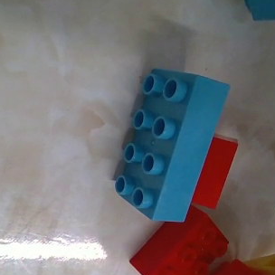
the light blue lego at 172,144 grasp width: 3.8 cm
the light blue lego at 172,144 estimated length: 6.3 cm
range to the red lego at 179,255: 19.0 cm
